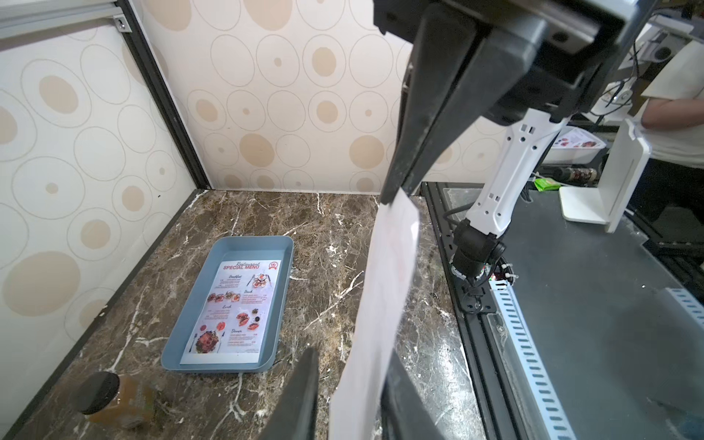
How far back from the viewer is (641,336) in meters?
0.458

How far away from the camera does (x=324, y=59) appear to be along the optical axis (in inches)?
23.26

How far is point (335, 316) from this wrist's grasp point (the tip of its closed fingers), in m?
0.417

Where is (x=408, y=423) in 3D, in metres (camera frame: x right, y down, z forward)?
(0.015, 0.047, 0.061)

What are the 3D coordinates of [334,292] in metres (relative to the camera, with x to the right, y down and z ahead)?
(-0.032, 0.146, 0.526)

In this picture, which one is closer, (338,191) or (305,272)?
(305,272)

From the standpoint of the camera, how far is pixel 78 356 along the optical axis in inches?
17.48

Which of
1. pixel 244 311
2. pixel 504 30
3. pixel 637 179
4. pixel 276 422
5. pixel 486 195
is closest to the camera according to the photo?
pixel 276 422

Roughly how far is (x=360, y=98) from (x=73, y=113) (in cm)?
59.5

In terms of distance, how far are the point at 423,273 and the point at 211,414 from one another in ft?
1.491

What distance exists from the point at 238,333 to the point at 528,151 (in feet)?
1.843

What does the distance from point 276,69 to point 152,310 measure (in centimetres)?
57.9

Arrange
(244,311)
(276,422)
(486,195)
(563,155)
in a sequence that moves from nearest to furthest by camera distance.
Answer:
(276,422) → (486,195) → (244,311) → (563,155)

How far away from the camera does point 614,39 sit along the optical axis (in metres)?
0.093

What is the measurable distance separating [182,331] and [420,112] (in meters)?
0.534

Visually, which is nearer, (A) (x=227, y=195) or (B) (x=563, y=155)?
(A) (x=227, y=195)

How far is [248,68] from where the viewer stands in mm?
614

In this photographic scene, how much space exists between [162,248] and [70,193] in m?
0.196

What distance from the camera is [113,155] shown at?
1.814ft

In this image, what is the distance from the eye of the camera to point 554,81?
115 mm

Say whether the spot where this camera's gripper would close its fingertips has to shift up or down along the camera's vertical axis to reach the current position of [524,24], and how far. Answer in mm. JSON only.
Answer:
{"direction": "up", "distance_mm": 120}

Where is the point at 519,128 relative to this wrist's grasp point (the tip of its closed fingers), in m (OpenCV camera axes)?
(0.243, -0.173, 0.257)

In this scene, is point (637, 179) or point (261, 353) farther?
point (637, 179)

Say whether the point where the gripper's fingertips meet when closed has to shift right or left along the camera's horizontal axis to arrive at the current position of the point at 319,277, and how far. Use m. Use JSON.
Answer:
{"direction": "left", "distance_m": 0.066}

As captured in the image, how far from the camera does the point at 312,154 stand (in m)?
0.751

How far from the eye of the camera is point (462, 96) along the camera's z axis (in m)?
0.101

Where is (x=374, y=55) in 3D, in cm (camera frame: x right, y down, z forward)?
(5.9, -36.3, 58.1)
